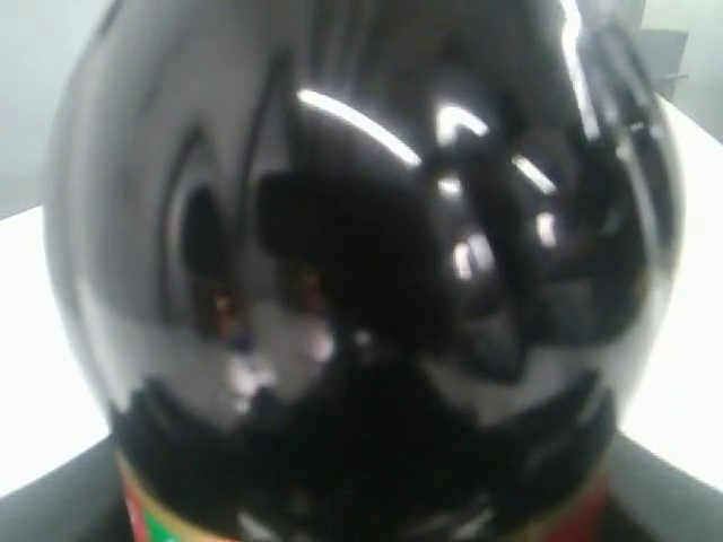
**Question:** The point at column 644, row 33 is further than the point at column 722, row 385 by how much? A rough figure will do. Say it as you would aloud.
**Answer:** two hundred seventeen centimetres

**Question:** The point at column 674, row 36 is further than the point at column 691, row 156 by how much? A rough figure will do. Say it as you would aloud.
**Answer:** one hundred eighty-two centimetres

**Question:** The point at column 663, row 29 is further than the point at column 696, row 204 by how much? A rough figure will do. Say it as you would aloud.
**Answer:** one hundred ninety-seven centimetres

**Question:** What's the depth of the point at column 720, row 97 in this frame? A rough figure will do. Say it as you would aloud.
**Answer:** two hundred thirty-eight centimetres

